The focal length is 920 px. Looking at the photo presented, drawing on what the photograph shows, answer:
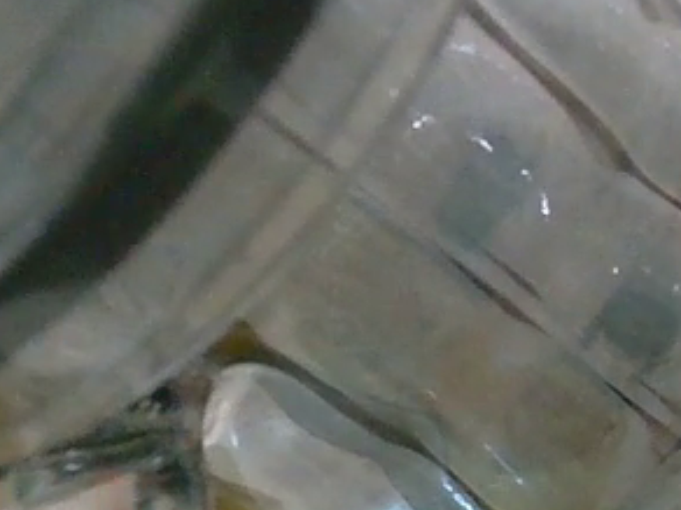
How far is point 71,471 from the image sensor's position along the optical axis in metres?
0.058

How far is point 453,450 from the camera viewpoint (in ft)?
0.251

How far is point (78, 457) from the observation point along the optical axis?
0.190 feet

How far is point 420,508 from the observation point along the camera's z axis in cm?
7.8

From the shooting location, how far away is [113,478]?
57 mm
